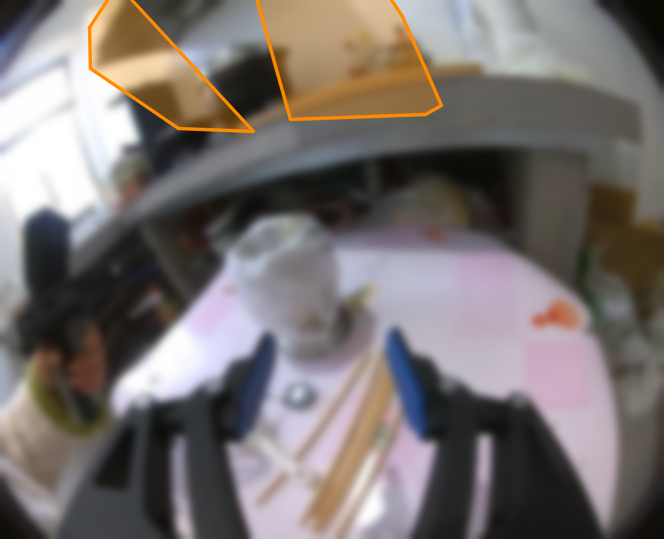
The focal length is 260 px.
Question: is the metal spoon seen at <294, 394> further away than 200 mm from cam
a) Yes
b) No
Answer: a

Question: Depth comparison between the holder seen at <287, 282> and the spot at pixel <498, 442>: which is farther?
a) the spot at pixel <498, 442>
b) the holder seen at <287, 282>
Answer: b

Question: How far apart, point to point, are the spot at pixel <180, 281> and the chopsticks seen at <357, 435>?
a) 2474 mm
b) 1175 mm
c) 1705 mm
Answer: b

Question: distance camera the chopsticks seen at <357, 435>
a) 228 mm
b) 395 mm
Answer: a

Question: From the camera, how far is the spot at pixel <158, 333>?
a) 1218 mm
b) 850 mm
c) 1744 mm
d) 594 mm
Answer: a

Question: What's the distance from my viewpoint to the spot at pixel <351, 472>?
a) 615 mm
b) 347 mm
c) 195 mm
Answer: c

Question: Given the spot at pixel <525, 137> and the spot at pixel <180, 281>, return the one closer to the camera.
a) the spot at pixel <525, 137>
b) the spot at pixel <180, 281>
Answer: a

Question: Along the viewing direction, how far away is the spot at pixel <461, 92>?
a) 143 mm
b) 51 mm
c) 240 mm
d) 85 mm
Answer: c

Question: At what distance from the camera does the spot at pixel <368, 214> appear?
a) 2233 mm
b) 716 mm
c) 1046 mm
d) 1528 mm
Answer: b

